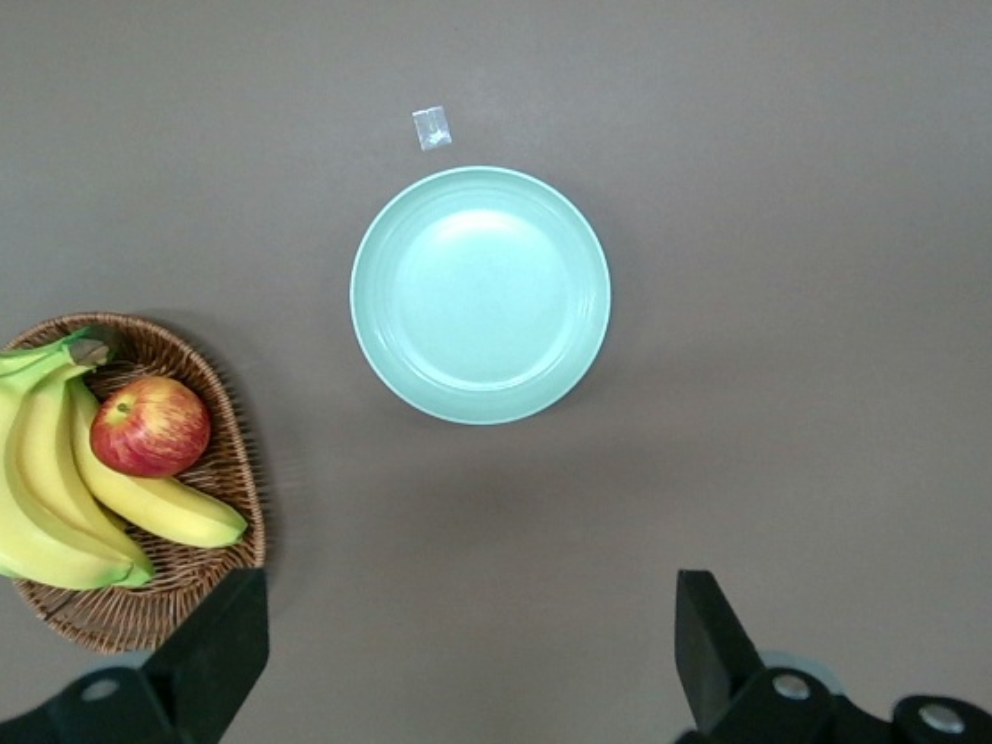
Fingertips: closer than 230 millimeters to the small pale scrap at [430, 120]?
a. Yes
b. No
b

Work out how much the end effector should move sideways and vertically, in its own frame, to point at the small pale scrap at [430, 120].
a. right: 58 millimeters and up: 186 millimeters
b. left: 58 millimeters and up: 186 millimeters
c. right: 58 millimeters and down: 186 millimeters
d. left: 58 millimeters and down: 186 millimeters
b

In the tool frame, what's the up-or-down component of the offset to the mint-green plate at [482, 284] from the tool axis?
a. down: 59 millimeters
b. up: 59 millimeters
b

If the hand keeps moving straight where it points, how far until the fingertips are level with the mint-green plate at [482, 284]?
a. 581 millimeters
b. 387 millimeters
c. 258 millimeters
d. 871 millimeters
b

